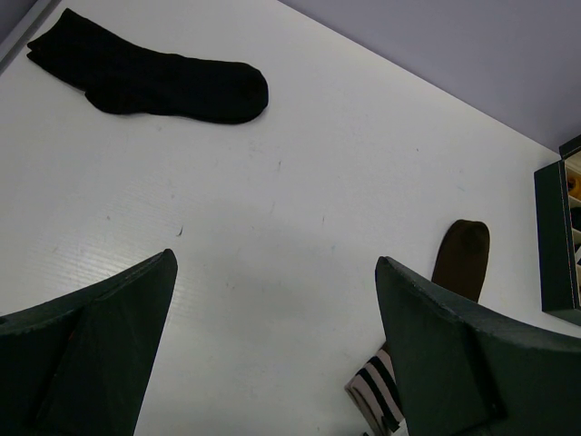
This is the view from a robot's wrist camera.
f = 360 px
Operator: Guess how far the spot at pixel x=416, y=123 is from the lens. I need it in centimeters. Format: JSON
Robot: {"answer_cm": 54.2}
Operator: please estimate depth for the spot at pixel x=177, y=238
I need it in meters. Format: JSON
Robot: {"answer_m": 0.364}
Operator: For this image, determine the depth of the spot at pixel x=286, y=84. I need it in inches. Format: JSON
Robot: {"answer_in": 18.8}
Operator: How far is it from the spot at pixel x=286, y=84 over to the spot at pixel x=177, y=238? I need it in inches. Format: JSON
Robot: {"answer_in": 10.1}
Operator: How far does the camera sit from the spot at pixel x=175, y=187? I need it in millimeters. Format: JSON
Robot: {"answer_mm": 381}
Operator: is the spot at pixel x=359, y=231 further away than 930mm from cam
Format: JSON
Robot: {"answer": false}
